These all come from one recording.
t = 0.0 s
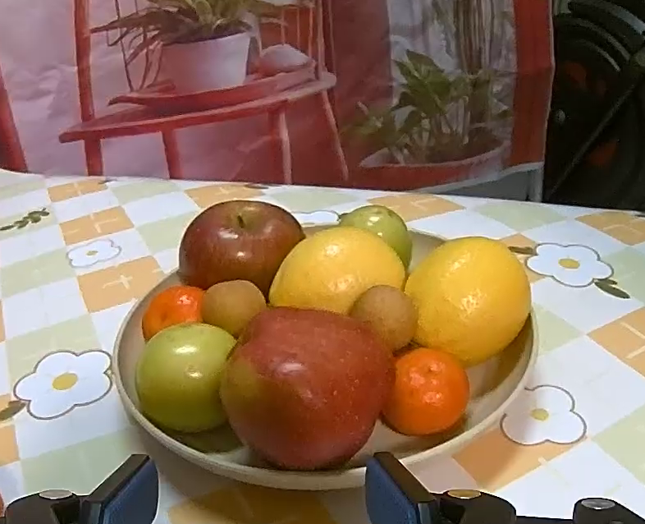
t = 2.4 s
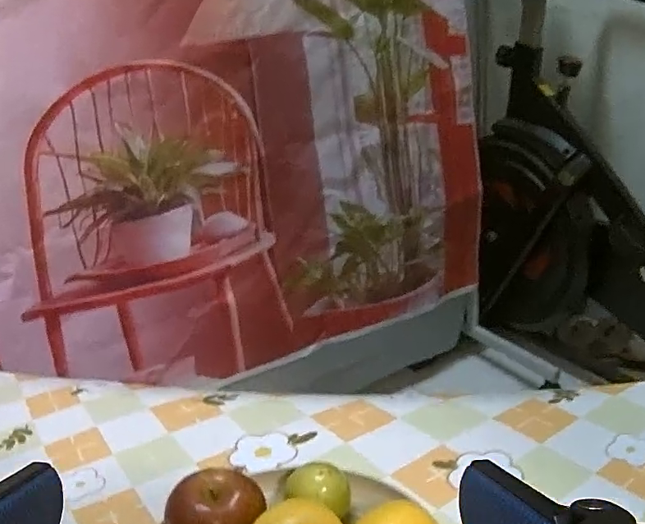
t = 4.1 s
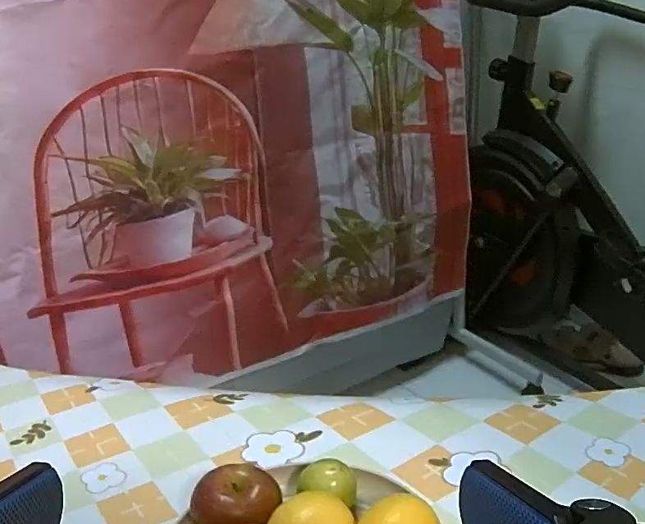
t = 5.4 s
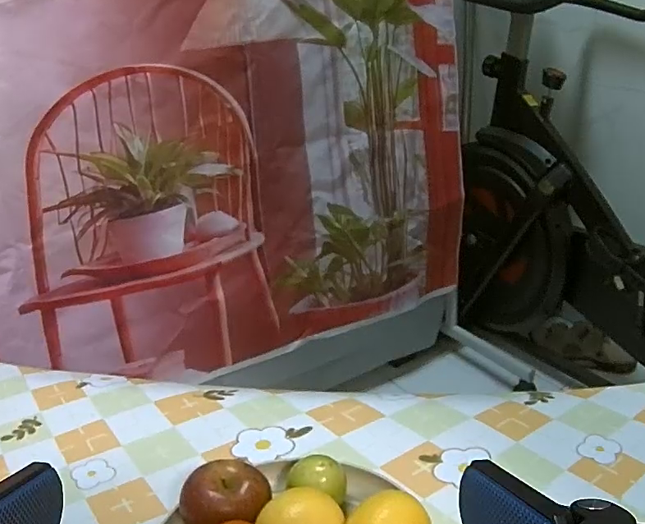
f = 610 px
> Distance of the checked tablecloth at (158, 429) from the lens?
That's 55.5 centimeters.
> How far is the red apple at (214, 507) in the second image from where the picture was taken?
It's roughly 34.8 centimeters from the lens.
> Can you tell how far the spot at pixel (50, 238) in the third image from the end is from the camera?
Estimated at 89.9 centimeters.
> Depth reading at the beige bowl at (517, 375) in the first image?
About 24.2 centimeters.
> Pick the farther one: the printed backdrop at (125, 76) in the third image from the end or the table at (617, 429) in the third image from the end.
That would be the printed backdrop.
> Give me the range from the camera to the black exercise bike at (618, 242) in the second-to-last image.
It's 108.8 centimeters away.
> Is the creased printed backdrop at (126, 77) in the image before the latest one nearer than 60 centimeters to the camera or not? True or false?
False.
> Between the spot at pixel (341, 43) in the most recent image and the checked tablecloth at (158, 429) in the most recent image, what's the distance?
The distance is about 83.5 centimeters.
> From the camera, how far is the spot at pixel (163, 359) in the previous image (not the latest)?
109.4 centimeters or so.
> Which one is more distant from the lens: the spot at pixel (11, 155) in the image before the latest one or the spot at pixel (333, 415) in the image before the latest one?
The spot at pixel (11, 155) in the image before the latest one, by depth.
